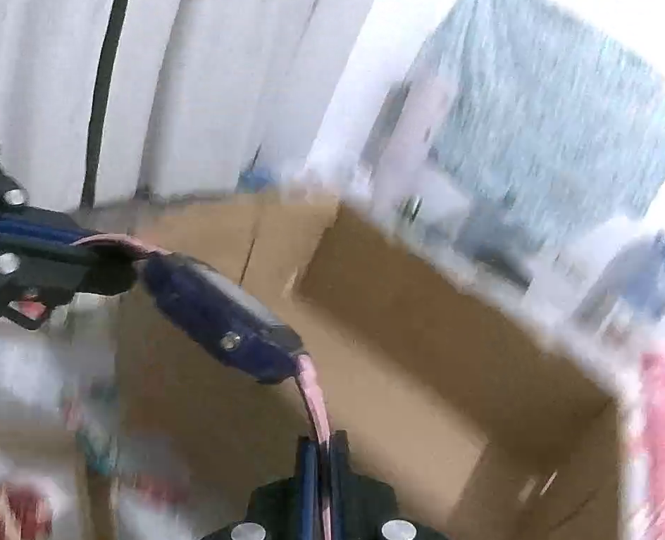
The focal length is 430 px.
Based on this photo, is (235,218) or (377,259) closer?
(235,218)

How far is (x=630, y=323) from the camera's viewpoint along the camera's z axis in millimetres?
1563

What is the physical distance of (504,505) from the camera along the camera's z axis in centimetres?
28.4

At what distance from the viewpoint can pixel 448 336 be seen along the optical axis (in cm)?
36.6

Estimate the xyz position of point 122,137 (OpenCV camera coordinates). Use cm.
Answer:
(-68.8, -47.1, 128.9)

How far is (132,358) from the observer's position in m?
0.216

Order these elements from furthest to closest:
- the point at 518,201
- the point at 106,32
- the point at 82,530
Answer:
the point at 518,201 → the point at 106,32 → the point at 82,530

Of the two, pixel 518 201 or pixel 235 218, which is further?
pixel 518 201

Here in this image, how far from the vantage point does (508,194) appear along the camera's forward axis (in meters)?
1.984

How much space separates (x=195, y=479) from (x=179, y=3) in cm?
144.3

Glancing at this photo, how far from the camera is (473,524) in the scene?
0.258 metres

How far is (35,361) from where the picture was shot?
0.243 metres

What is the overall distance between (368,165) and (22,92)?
65.66 inches

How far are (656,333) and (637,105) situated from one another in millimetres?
1042

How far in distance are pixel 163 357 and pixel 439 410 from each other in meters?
0.248

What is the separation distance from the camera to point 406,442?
1.007 feet

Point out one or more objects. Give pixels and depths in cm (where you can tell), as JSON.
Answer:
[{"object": "watch", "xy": [221, 325], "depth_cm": 10.5}, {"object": "pink strap", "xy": [315, 399]}]

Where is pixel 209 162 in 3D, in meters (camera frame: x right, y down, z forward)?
(-0.477, -0.436, 1.634)
